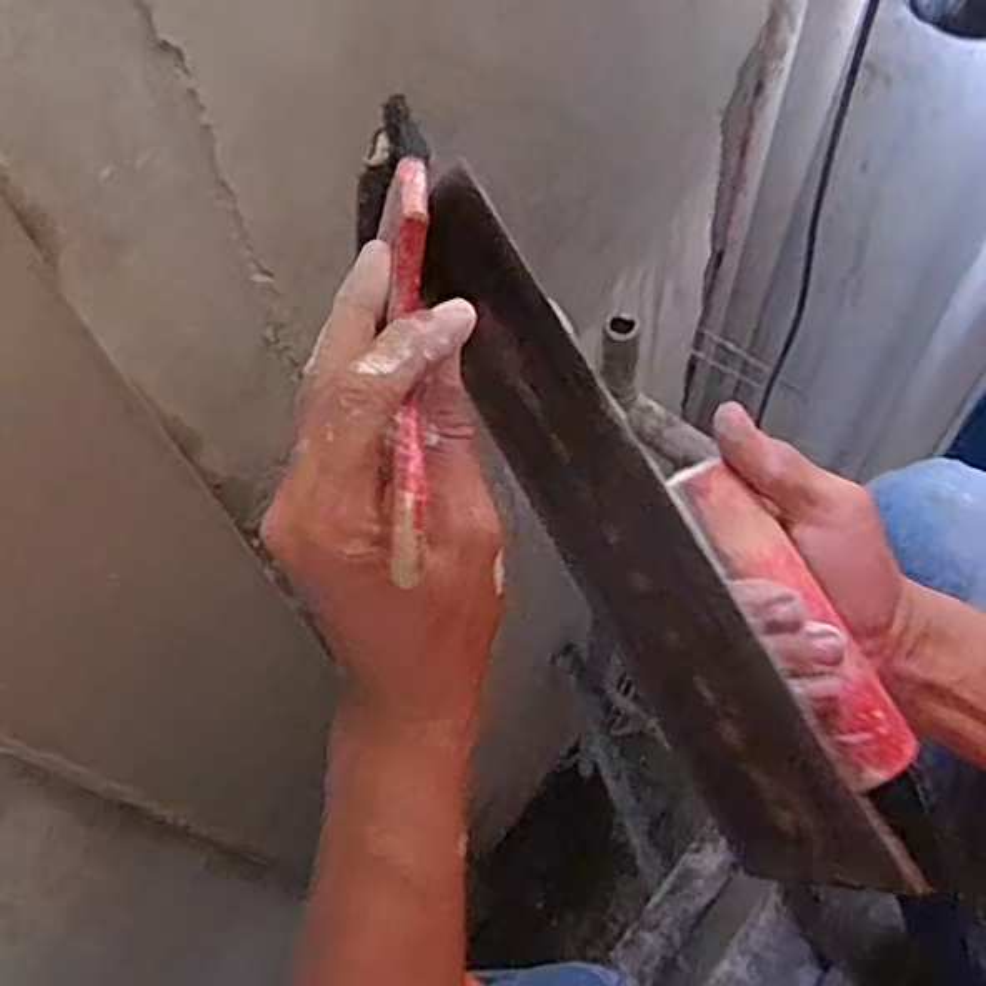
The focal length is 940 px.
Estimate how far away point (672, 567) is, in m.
0.316
